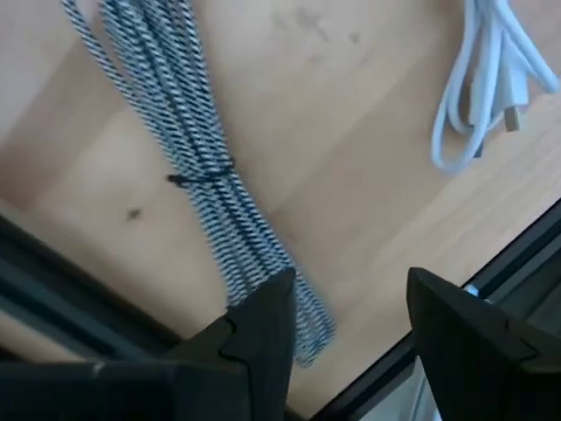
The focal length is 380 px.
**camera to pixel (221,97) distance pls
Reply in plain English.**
The estimated depth of pixel (221,97) from the camera is 14.7 centimetres.

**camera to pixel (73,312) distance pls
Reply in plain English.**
The estimated depth of pixel (73,312) from the camera is 16.1 centimetres.

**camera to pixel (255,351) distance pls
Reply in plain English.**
The estimated depth of pixel (255,351) from the camera is 6.3 centimetres.

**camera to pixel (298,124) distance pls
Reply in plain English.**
The estimated depth of pixel (298,124) from the camera is 14.9 centimetres.

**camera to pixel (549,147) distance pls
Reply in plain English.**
The estimated depth of pixel (549,147) from the camera is 14.9 centimetres.

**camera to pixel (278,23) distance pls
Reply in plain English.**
The estimated depth of pixel (278,23) from the camera is 13.8 centimetres.

